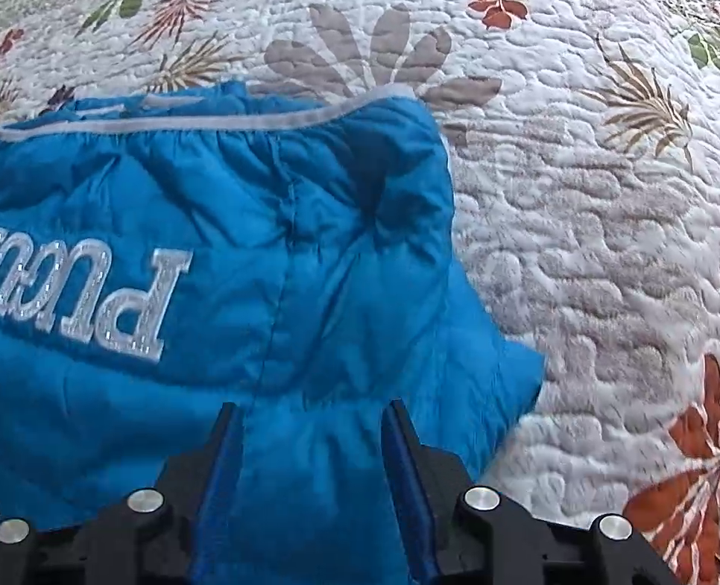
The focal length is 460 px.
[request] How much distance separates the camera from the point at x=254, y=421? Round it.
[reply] Close to 16 cm.
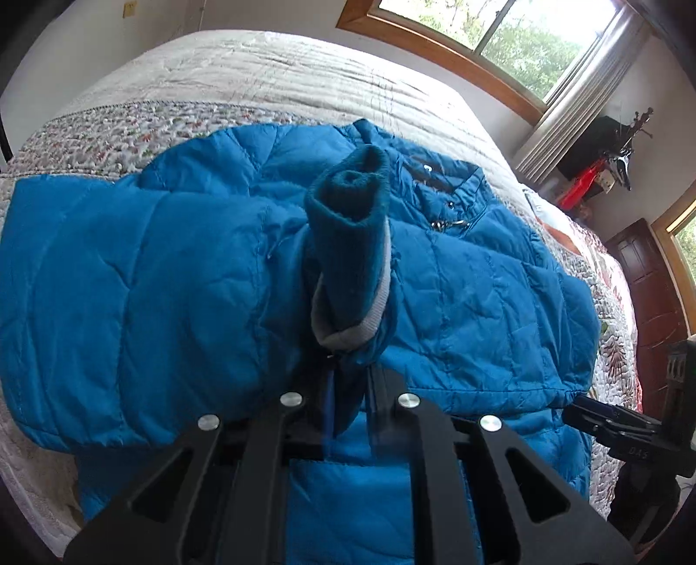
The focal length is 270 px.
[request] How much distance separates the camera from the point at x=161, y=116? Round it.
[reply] Close to 23 cm.
